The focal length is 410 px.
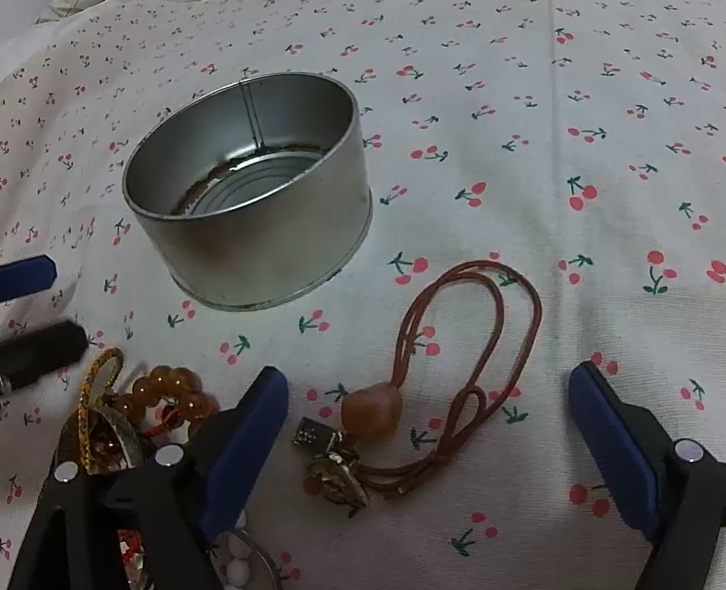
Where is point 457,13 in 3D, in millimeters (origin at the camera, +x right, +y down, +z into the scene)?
(65, -218, 252)

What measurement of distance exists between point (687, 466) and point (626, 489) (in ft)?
0.047

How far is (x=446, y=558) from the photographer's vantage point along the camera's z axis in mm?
90

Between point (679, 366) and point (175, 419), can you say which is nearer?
point (679, 366)

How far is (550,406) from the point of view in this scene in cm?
10.0

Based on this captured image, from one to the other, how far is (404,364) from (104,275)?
0.162 m

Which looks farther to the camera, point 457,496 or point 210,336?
point 210,336

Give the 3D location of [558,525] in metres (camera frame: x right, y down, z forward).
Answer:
(0.048, 0.062, 0.084)

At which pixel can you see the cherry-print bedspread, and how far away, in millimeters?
(656, 140), 138 millimeters

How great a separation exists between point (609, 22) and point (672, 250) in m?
0.216

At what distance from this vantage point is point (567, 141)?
0.495ft

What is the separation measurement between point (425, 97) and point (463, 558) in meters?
0.215

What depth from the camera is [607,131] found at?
0.149m

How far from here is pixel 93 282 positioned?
0.183 metres

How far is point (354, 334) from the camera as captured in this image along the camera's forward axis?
0.135 m

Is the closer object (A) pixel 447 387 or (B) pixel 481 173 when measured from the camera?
(A) pixel 447 387

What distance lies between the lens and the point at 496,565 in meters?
0.084

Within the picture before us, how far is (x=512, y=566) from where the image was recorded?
0.083 metres

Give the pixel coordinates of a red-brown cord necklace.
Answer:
[465,343]

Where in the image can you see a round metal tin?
[248,192]
